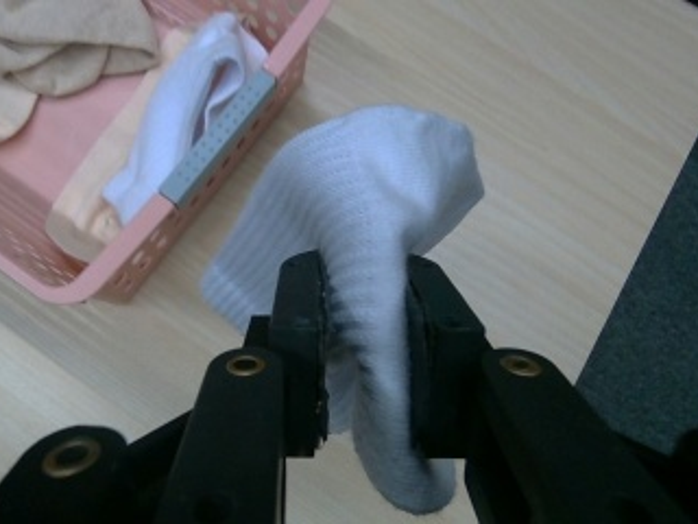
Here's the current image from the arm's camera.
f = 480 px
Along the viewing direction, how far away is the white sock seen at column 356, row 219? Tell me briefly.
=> That's 98 mm.
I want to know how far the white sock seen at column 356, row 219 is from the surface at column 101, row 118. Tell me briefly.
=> That's roughly 266 mm.
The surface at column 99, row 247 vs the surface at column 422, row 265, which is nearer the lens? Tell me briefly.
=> That's the surface at column 422, row 265.
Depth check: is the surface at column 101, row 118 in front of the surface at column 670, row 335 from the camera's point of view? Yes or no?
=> yes
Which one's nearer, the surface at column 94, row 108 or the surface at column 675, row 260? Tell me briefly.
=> Going with the surface at column 94, row 108.
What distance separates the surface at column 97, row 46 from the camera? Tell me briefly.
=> 285 mm, roughly.
